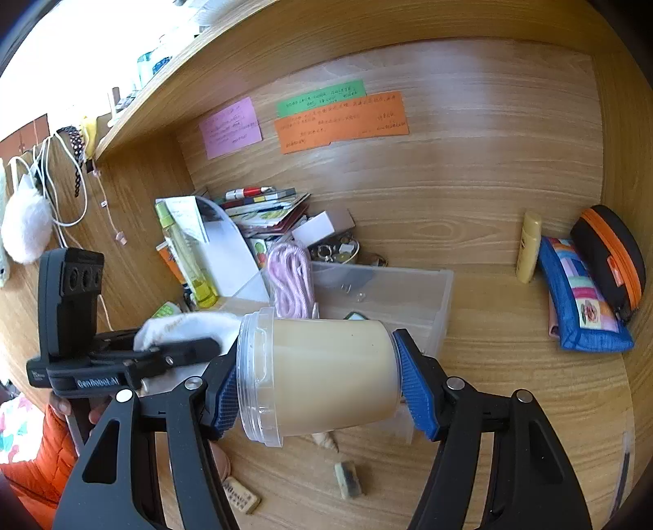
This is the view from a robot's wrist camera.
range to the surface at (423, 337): 273 mm.
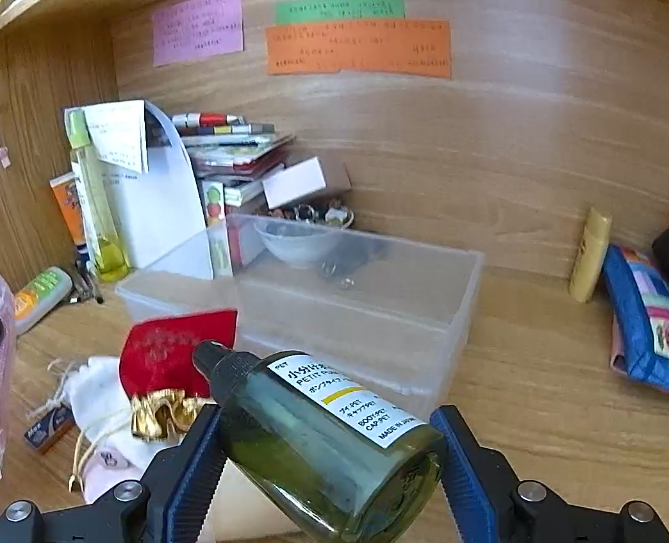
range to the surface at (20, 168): 369 mm.
